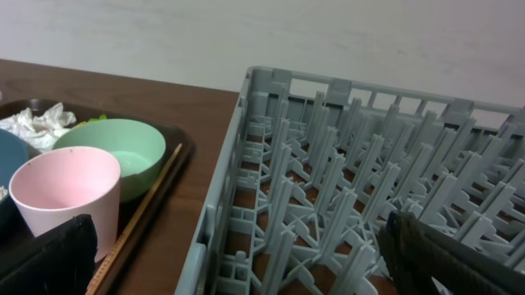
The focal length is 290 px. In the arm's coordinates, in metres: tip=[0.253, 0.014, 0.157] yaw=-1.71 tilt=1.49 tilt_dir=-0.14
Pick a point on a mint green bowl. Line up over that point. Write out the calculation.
Mint green bowl: pixel (126, 137)
Spot straight below the gripper: below the picture
Gap right in the picture ≈ -0.124 m
Gap up in the picture ≈ 0.246 m
Picture right, in the arm's axes = (cos(yaw), sin(yaw)) = (cos(-1.71), sin(-1.71)) = (-0.139, -0.990)
Picture up, in the arm's axes = (-sin(yaw), cos(yaw)) = (0.990, -0.139)
Move = gap right * picture right + gap up * picture up = -0.124 * (-0.139, -0.990) + 0.246 * (0.990, -0.139) = (0.261, 0.089) m
Goal = tip + move = (0.253, 0.014) + (0.261, 0.089) = (0.514, 0.103) m
Length of the move = sqrt(0.261^2 + 0.089^2) = 0.276 m
Lined up before moving (within 0.02 m)? 0.276 >= 0.02, so no
